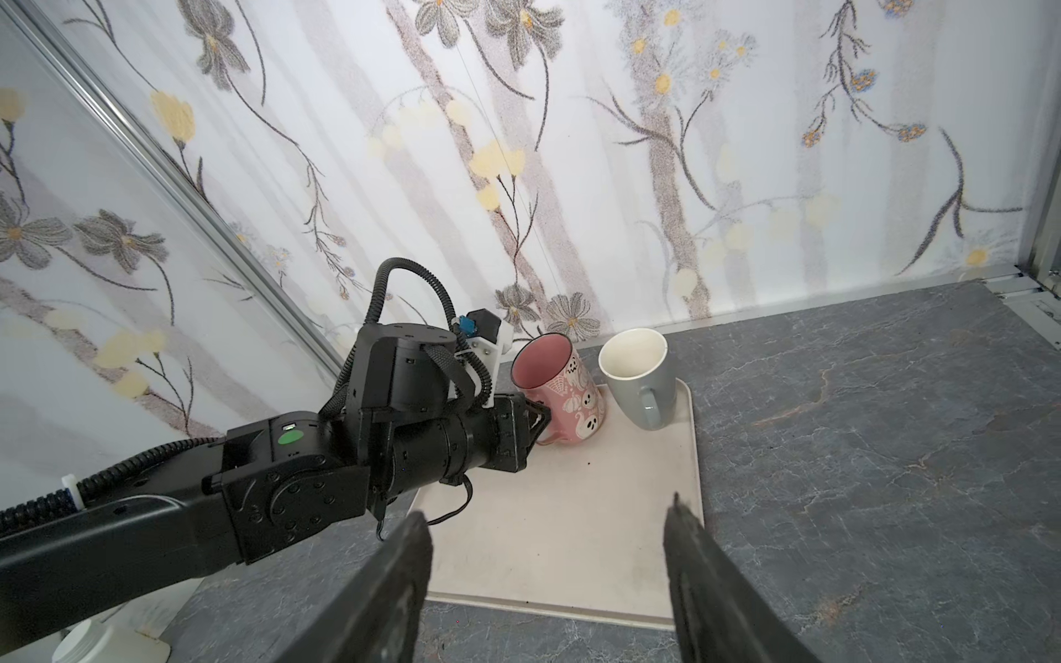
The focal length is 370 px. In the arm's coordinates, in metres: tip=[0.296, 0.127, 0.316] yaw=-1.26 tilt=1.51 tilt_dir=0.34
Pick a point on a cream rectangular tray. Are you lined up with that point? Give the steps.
Cream rectangular tray: at (573, 546)
Spot straight below the gripper: below the image
Error right in the image ≈ -0.095 m
Error up in the image ≈ 0.173 m
Image right, in the arm's axes = (cos(yaw), sin(yaw)) = (cos(-1.26), sin(-1.26)) = (0.306, -0.952)
Image up, in the arm's axes = (-sin(yaw), cos(yaw)) = (0.952, 0.306)
Move = error right × image right + error up × image up = -0.095 × (0.306, -0.952) + 0.173 × (0.952, 0.306) = (0.136, 0.143) m
New position = tip + move = (0.296, 0.127) + (0.136, 0.143) = (0.432, 0.270) m
Distance to move = √(0.136² + 0.143²) = 0.197 m
Lined up (within 0.02 m)? 0.197 ≥ 0.02, so no
